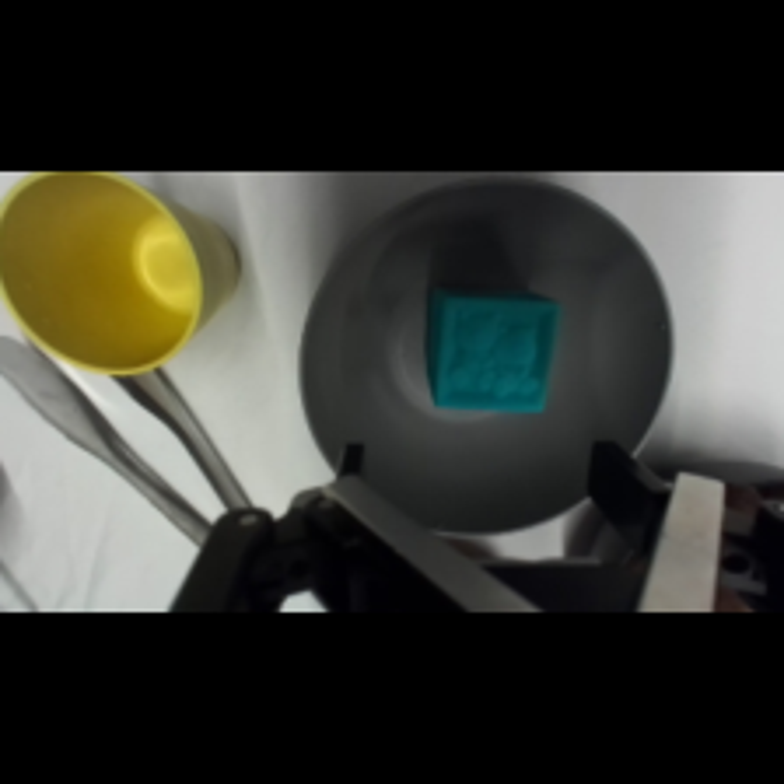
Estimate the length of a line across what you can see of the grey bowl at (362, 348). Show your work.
Actual span ≈ 17.4 cm
Opposite edges: (346, 253), (635, 450)
Span in the image = √((635 − 346)² + (450 − 253)²) = 350 px
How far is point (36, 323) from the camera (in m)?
0.17
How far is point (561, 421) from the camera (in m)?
0.24
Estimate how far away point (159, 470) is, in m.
0.28
